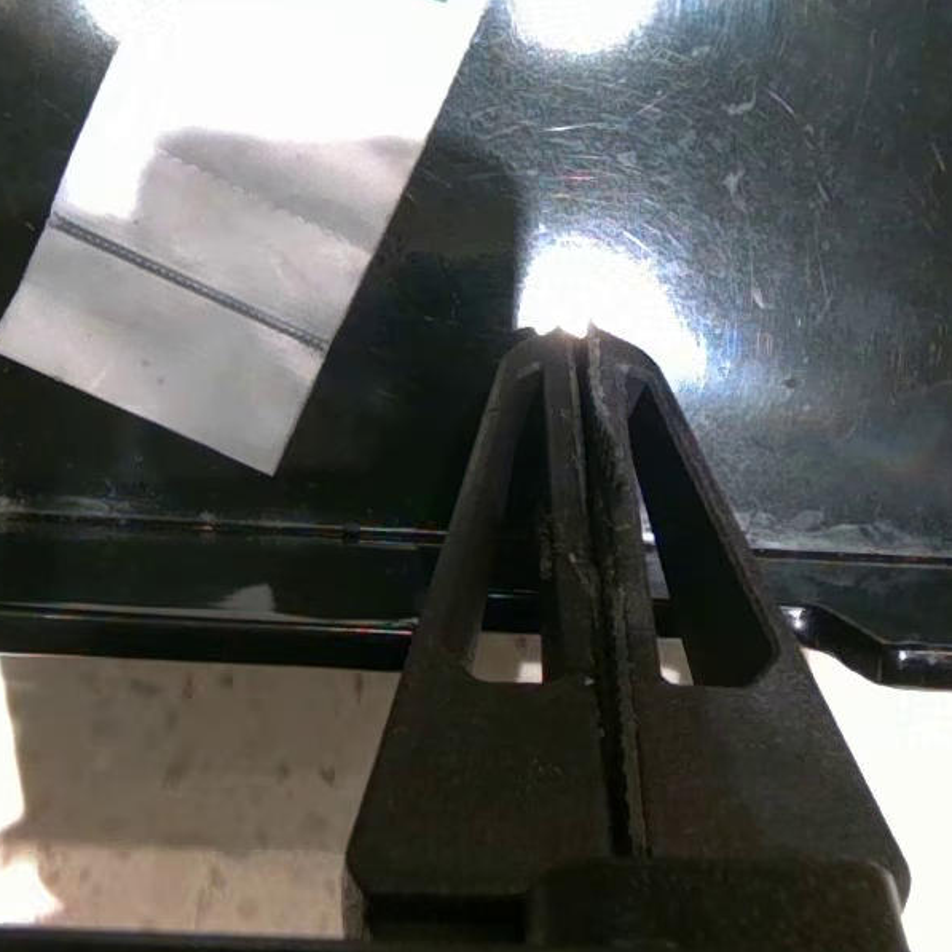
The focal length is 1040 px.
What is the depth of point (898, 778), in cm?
14.6
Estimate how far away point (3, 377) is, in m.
0.135
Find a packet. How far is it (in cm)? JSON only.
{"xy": [265, 134], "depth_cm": 13.5}
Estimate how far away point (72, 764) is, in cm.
13.9
